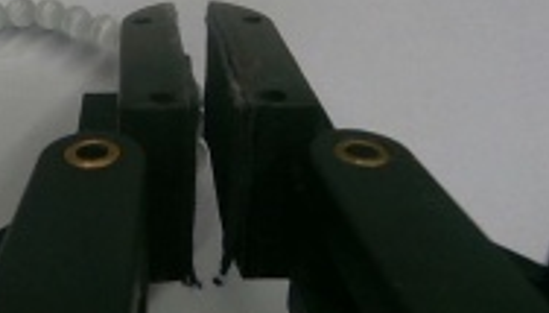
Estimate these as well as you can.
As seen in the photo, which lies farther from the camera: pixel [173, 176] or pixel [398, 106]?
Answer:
pixel [398, 106]
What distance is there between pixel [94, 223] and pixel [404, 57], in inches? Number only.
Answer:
3.7
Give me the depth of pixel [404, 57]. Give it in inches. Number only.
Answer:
5.6
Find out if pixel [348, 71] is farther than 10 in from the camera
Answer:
No
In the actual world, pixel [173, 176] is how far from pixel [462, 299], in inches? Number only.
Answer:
1.5
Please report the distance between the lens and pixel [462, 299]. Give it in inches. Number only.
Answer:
2.4
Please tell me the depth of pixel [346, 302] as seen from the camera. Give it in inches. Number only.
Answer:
2.9
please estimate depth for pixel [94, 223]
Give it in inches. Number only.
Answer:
2.5
